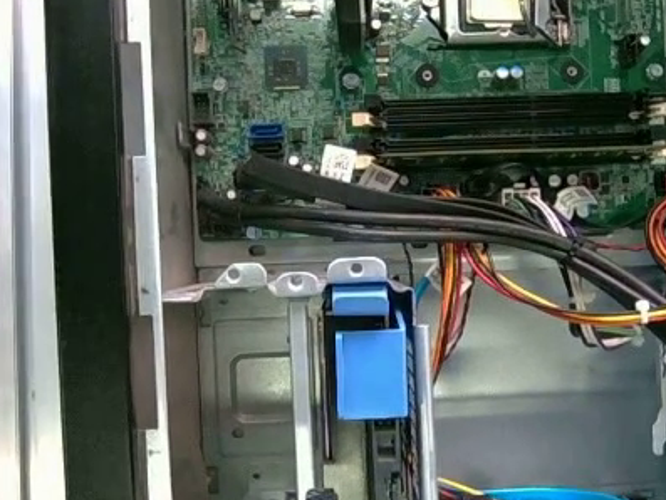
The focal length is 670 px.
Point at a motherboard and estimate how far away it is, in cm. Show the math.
Pixel: (416, 19)
Endpoints: (190, 36), (663, 36)
Apparent size = 663 - 190 = 473 px
Physical size: about 24.2 cm
Distance from the camera = focal length * physical size / apparent size = 670 * 24.2 / 473 = 34.3 cm
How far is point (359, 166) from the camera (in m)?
0.311
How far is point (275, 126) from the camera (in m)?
0.329
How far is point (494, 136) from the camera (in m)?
0.333
